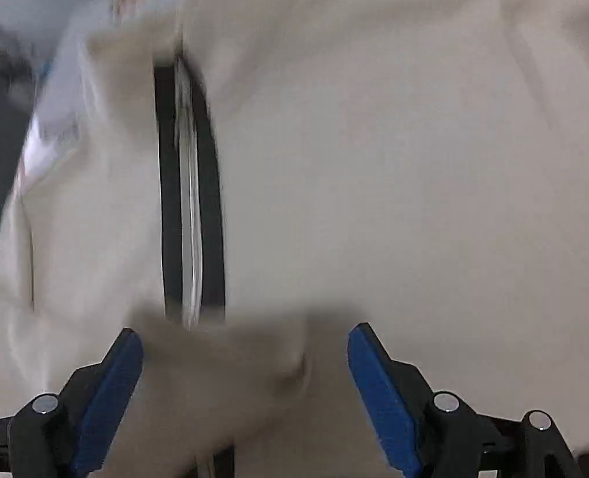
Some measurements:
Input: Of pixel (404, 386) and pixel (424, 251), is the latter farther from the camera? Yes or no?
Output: Yes
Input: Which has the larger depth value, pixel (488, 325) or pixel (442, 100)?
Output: Pixel (442, 100)
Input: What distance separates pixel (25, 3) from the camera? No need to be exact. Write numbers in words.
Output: Nine hundred twenty-one millimetres
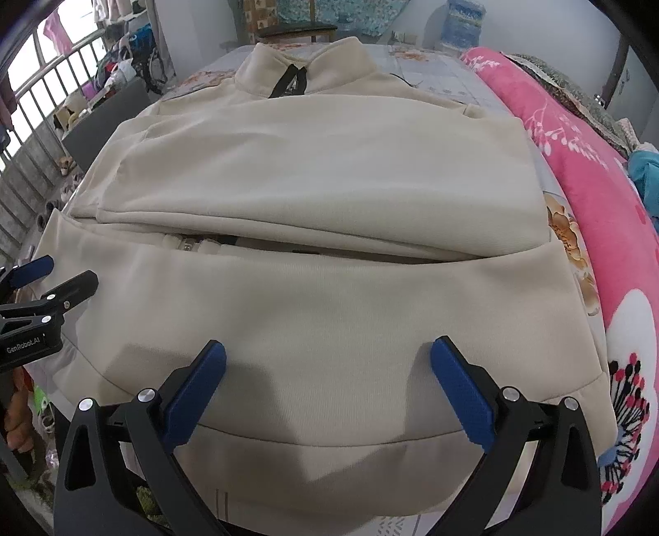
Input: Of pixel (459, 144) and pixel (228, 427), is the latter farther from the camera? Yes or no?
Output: No
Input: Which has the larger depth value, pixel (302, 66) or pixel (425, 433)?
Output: Pixel (302, 66)
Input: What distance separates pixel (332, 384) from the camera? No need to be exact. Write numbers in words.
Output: One hundred seven millimetres
